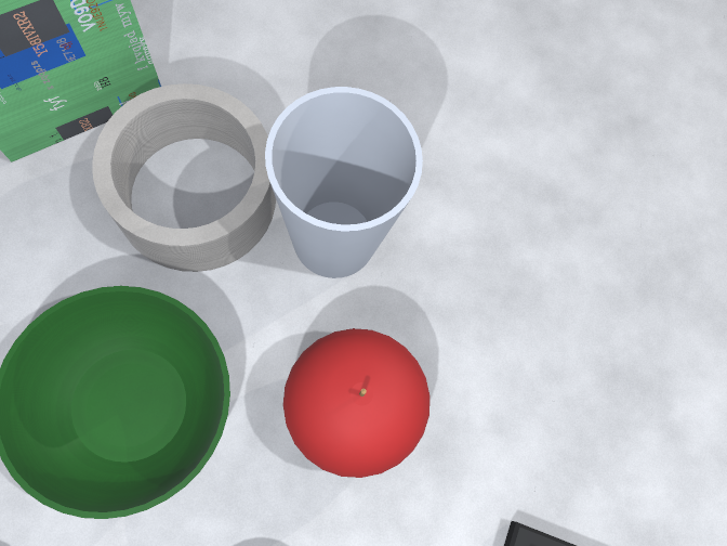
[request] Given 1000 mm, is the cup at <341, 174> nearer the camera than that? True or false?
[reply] true
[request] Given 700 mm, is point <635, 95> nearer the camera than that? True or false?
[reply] true
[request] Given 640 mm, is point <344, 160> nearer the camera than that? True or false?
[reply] true
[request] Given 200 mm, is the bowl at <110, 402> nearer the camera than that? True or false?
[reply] false
